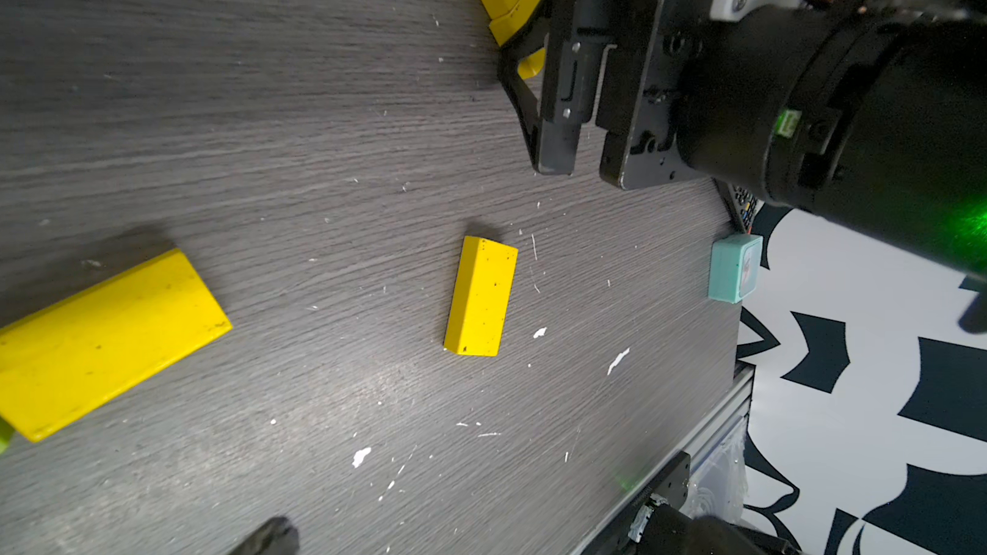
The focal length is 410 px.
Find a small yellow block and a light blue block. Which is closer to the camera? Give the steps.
Small yellow block: pixel (488, 257), depth ≈ 22.5 cm
Light blue block: pixel (737, 252), depth ≈ 42.6 cm
Comparison: 22.5 < 42.6
Closer: small yellow block
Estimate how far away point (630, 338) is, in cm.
36.7
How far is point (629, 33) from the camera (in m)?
0.14
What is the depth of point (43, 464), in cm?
13.4
